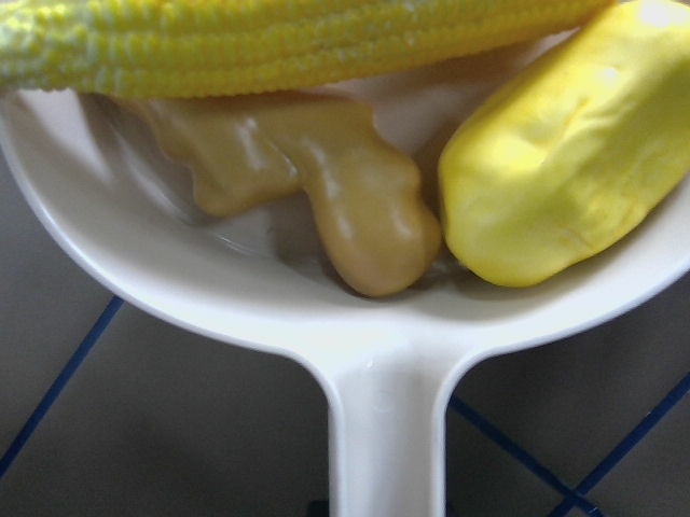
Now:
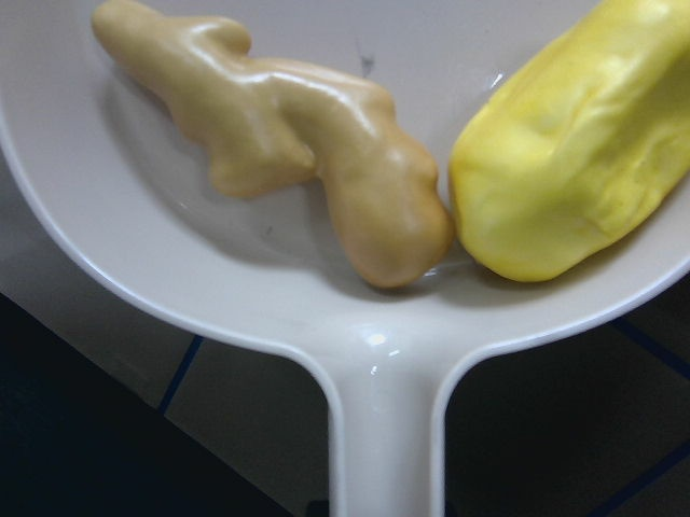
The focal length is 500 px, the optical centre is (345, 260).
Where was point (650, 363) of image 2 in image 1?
[496, 452]
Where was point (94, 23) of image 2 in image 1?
out of view
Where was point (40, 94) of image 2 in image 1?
out of view
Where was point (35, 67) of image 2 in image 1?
out of view
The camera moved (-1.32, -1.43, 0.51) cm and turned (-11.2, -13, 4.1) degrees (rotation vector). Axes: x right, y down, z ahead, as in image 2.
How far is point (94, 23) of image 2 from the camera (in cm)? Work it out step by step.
Match in image 1: out of view, so can't triangulate
Estimated depth ≈ 16.8 cm
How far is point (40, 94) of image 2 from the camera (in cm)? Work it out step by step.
Match in image 1: out of view, so can't triangulate
Estimated depth ≈ 15.8 cm
